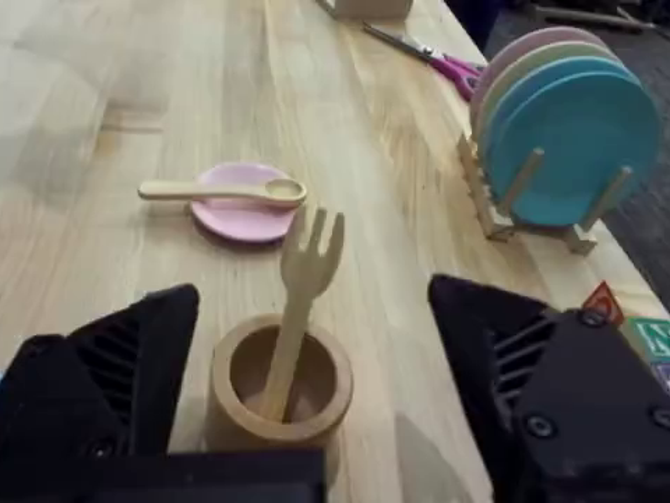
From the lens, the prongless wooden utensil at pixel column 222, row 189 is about 33.3 cm away.
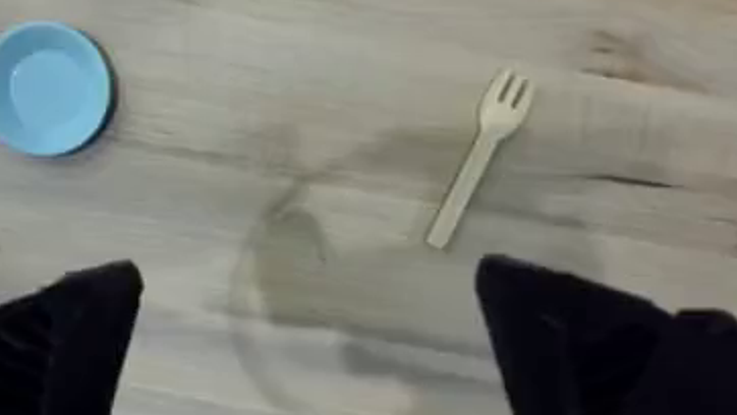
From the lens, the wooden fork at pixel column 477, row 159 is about 44.8 cm away.
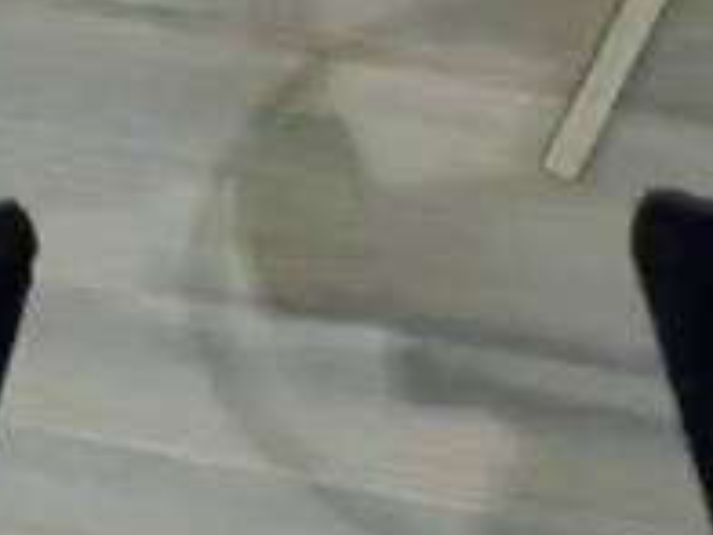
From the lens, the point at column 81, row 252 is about 45.4 cm away.
